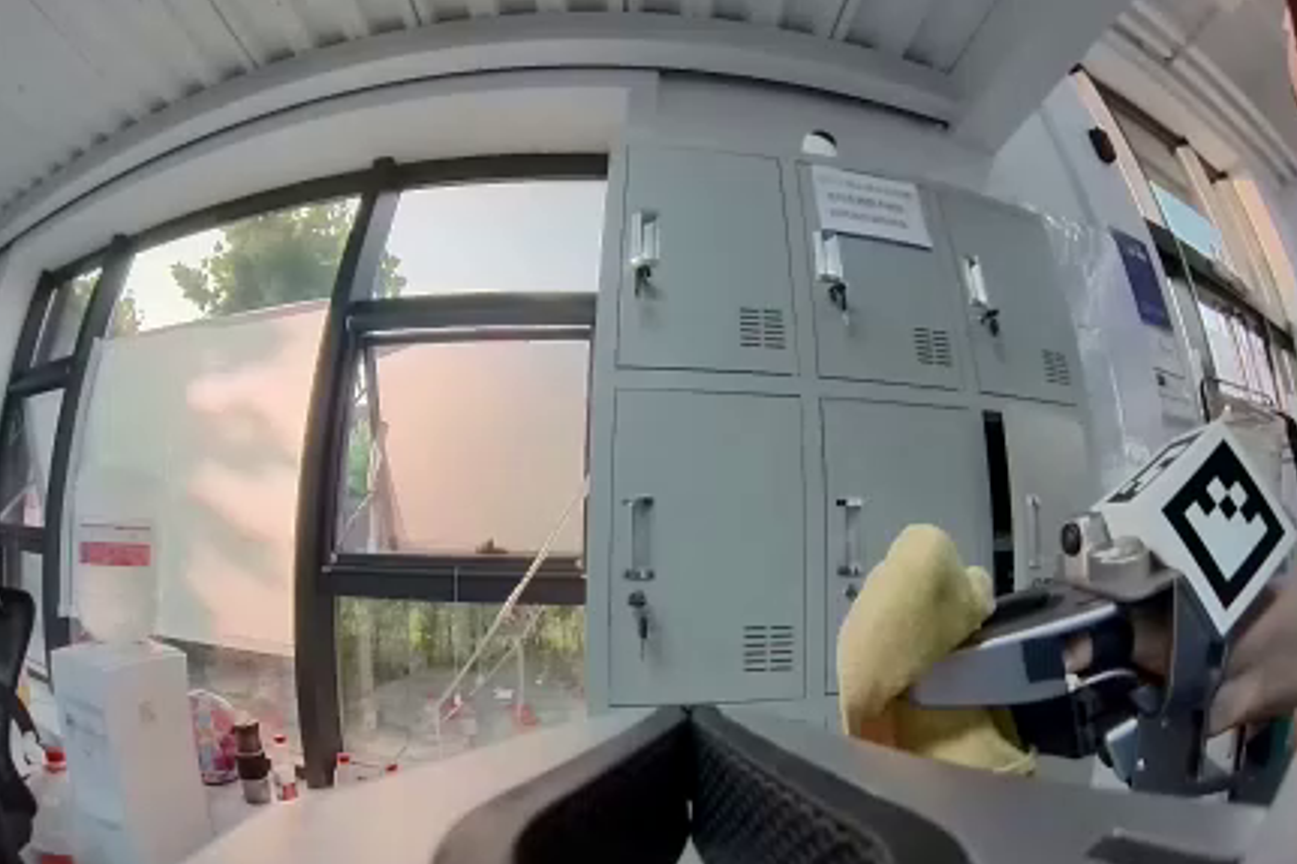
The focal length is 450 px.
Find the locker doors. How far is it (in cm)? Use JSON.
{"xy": [714, 489], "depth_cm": 60.1}
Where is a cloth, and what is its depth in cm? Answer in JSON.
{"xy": [928, 624], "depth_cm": 15.8}
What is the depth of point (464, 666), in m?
1.280
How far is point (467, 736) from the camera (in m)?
1.277
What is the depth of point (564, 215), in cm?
143.3
